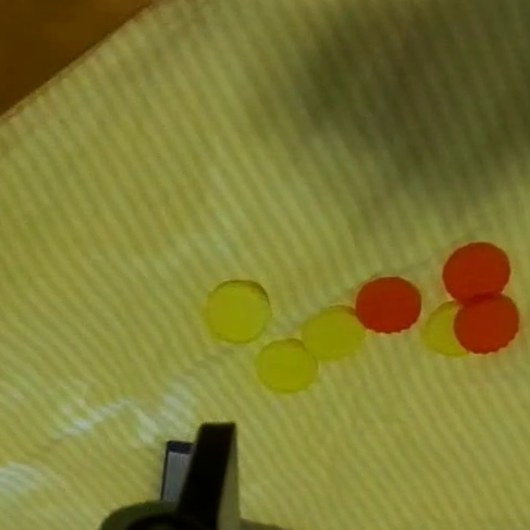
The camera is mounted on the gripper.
Q: If the red disc got shoved toward the yellow circle, would it move to the right from the camera's view?
A: no
Q: If a sideways scanning beam hits the red disc after the yellow circle, is it travelling toward the left or right?
A: right
